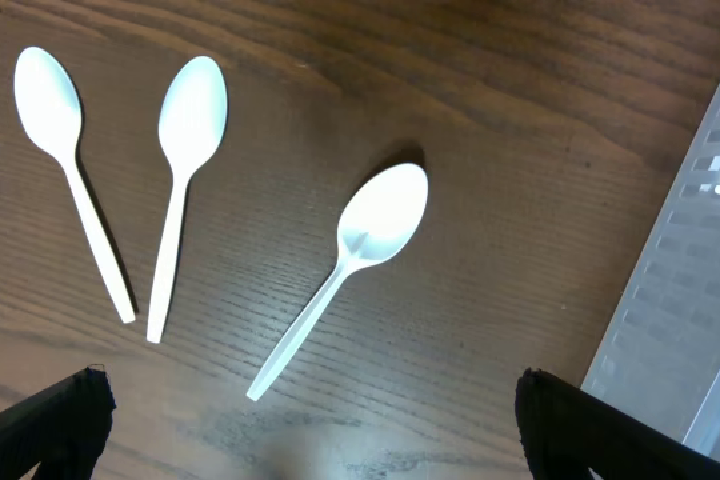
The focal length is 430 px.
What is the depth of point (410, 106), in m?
0.230
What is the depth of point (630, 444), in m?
0.061
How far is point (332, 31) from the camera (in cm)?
22.8
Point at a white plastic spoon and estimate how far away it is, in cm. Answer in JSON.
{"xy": [383, 212], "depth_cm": 22.8}
